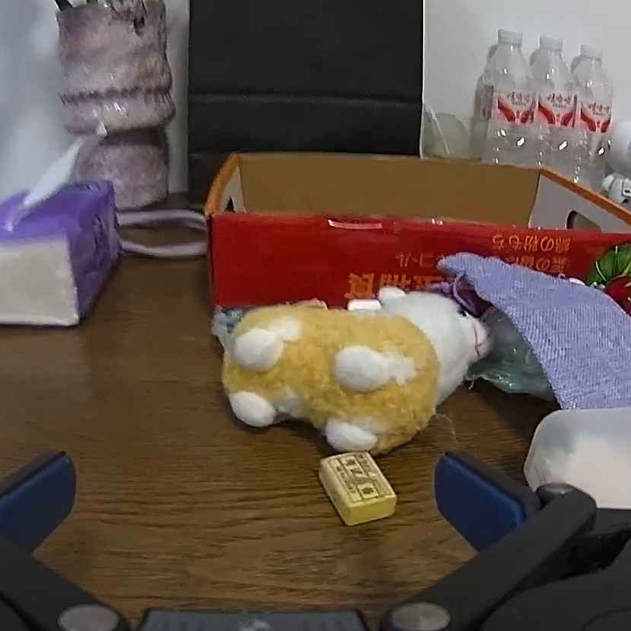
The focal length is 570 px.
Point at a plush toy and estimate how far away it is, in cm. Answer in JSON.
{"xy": [368, 377], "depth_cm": 22.5}
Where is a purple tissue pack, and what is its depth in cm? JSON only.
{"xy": [36, 268], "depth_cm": 35.3}
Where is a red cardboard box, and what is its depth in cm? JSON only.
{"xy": [301, 226], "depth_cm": 34.3}
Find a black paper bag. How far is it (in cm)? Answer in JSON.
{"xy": [306, 28], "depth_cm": 55.6}
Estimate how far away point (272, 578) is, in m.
0.19
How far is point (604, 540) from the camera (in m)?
0.08
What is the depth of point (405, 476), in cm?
24.0
